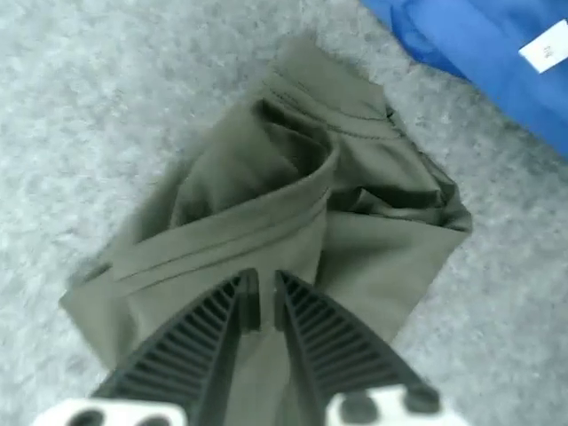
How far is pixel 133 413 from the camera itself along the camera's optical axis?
0.074 meters

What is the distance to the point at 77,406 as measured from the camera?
7.5 cm

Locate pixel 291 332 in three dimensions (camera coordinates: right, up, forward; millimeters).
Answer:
(4, -33, 109)

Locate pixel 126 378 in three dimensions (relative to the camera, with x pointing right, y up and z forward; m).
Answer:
(-0.032, -0.036, 0.088)

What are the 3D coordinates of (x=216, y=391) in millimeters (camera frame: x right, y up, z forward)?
(-14, -43, 96)

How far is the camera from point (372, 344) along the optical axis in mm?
96

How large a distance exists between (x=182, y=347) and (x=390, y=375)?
4.8cm

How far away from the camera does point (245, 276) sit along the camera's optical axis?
127 millimetres

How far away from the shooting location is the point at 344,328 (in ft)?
0.335

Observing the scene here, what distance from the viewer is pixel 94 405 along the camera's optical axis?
0.076 m

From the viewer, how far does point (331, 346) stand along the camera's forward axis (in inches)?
3.81

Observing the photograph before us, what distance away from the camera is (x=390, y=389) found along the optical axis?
0.269ft

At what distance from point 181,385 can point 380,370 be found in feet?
0.140

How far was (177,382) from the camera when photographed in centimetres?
8.7
